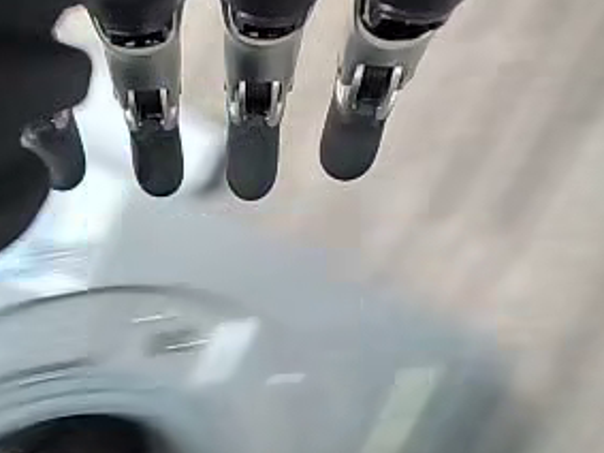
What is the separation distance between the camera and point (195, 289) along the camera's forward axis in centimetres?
38.0

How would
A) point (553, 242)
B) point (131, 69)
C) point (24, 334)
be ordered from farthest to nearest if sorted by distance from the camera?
1. point (553, 242)
2. point (24, 334)
3. point (131, 69)

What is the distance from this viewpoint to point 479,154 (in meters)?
0.776

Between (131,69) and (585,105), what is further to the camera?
(585,105)

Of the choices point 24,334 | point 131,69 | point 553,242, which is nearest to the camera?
point 131,69

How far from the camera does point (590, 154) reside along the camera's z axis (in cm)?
70.8

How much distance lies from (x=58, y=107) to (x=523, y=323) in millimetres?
673

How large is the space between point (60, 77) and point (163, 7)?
0.149 ft

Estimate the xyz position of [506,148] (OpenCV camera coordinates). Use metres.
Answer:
(0.204, -0.074, 0.760)

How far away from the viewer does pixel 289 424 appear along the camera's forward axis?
0.456 meters

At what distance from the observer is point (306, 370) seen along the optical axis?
452 mm

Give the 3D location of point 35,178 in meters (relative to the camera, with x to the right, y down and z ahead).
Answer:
(-0.024, -0.005, 0.061)

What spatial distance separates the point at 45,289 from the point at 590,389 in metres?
0.502

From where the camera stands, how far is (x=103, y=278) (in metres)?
0.340

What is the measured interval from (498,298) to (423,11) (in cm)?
63.1

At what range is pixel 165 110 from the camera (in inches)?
5.90

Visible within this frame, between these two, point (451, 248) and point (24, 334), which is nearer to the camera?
point (24, 334)

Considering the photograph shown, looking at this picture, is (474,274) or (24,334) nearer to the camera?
(24,334)

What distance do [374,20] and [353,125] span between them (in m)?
0.043

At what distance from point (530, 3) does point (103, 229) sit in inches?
24.19

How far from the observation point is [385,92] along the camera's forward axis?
0.507 feet

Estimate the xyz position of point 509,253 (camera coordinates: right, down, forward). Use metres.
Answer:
(0.201, 0.030, 0.718)

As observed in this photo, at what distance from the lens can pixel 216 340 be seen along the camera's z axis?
400 millimetres
